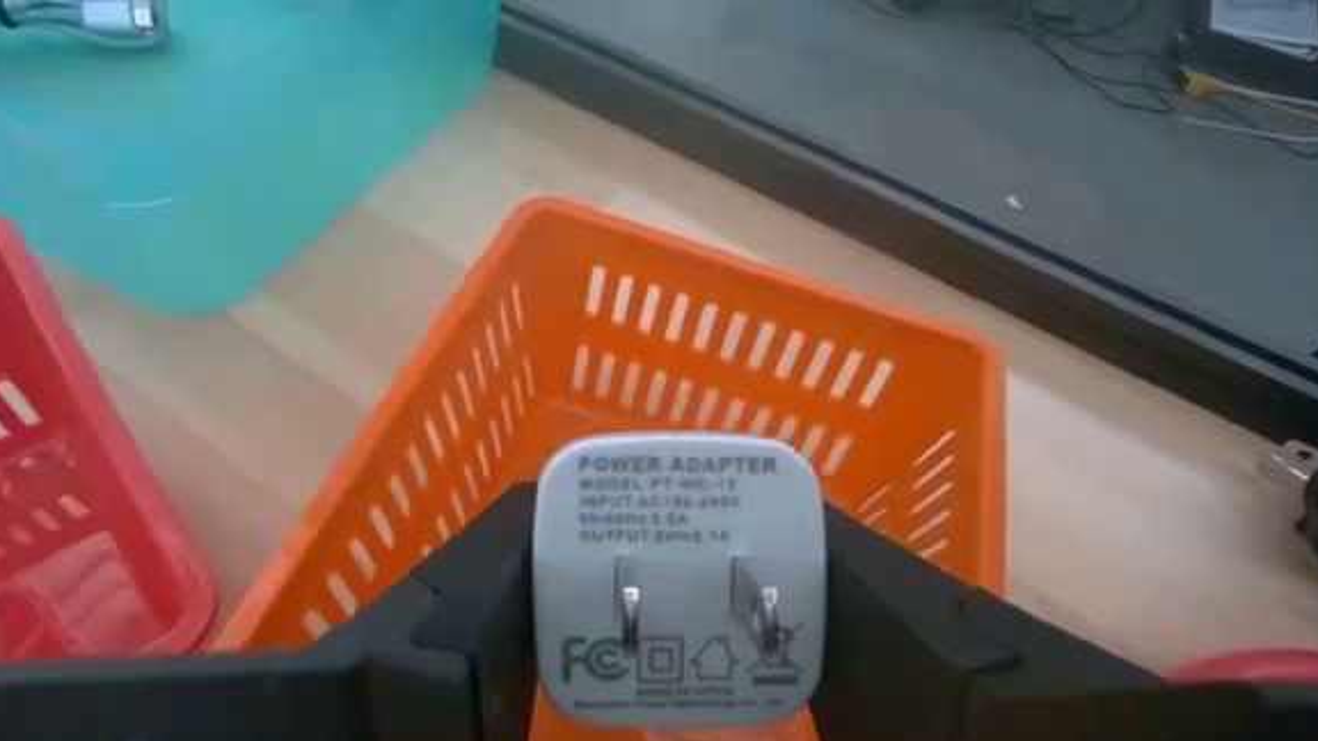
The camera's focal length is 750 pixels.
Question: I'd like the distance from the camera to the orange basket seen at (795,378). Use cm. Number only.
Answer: 18.5

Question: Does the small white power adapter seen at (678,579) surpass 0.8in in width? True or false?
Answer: true

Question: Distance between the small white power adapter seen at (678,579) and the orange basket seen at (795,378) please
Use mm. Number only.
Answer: 114

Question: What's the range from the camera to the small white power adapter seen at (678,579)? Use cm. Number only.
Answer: 8.1

